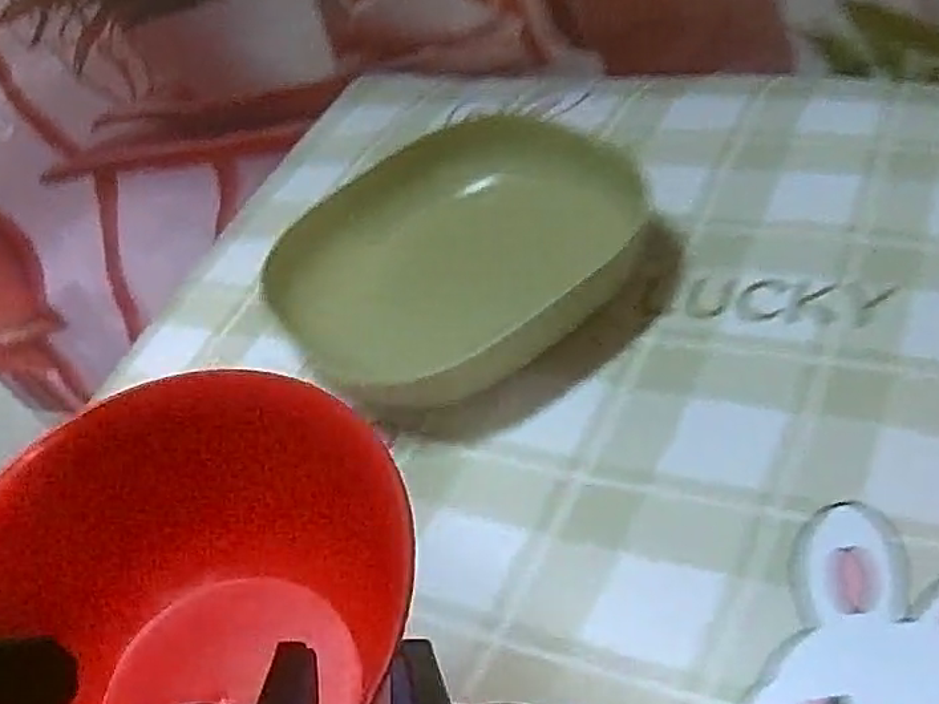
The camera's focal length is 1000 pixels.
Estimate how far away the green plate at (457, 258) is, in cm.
39.6
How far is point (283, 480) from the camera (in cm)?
19.7
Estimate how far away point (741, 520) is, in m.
0.282
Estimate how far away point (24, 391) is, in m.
1.043
